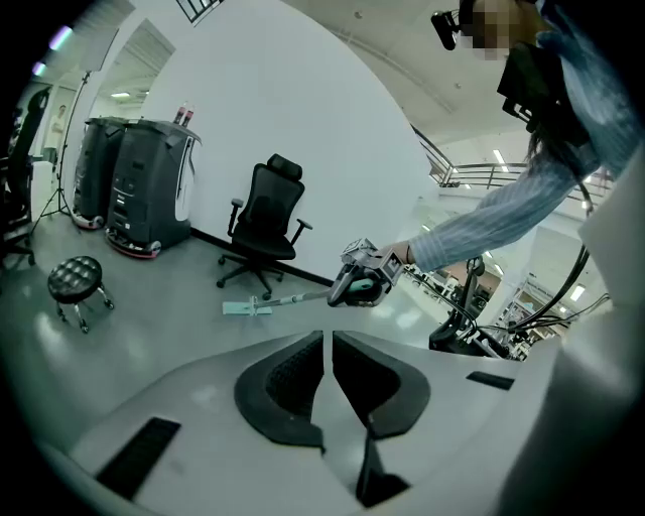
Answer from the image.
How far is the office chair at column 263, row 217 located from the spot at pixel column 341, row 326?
Roughly 1.30 m.

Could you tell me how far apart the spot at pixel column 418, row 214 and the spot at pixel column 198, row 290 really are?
Roughly 5.87 m.

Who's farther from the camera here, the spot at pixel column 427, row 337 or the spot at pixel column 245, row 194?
The spot at pixel column 427, row 337.

